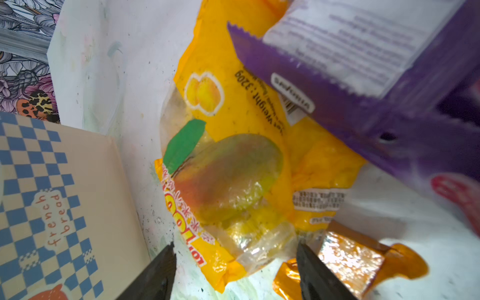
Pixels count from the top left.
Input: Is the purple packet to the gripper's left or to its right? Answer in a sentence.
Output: In the photo, the purple packet is found to the right of the gripper.
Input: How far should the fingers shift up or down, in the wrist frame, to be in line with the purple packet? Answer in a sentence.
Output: For the arm to point straight at the purple packet, its up/down shift in the gripper's own frame is 7.2 cm up.
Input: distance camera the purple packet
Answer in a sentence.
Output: From where the picture was taken, the purple packet is about 5.6 cm away.
